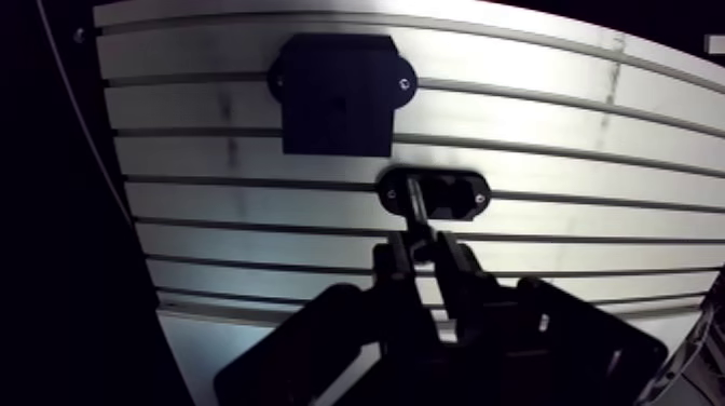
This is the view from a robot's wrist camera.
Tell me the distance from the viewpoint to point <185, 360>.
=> The depth is 50.9 centimeters.
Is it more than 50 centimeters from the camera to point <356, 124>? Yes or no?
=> No
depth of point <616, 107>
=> Depth: 32.6 centimeters.
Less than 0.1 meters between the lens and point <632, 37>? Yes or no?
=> No
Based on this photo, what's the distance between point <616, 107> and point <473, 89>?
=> About 15.2 centimeters apart.
